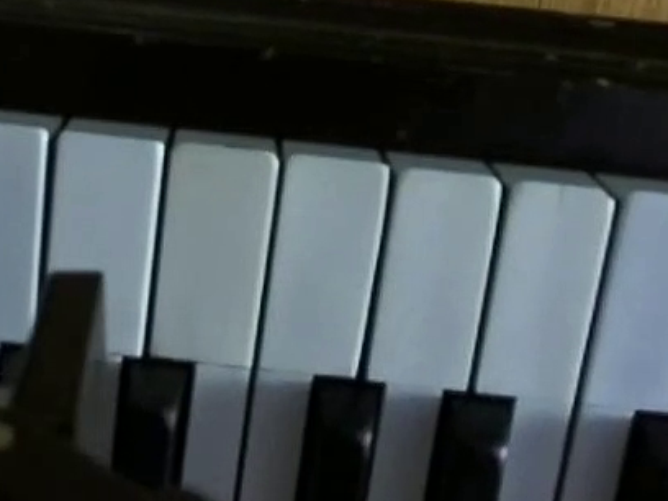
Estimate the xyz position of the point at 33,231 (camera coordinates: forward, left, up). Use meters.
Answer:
(0.245, 0.063, 0.004)

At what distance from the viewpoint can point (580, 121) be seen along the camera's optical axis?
0.877ft

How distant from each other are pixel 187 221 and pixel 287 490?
0.214 ft

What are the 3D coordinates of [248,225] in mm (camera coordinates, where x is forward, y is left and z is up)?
(249, 18, 5)

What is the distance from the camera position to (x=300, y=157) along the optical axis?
24.5 cm

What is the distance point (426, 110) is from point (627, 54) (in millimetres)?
49

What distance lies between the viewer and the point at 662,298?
26.1 cm

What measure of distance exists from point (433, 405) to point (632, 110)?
0.077m

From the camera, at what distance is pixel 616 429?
270 millimetres

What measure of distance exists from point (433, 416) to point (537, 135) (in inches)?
2.56

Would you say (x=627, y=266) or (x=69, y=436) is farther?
(x=627, y=266)

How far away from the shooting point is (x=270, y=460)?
0.266 meters

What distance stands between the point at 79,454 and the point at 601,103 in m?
0.181

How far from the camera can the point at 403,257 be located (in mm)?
254

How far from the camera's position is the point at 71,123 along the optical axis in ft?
0.810

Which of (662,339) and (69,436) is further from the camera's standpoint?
(662,339)

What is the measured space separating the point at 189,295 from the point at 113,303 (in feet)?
0.053

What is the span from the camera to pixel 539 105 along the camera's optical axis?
0.872ft

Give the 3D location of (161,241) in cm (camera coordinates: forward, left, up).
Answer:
(24.9, 3.6, 0.2)

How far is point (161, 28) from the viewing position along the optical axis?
0.257 meters
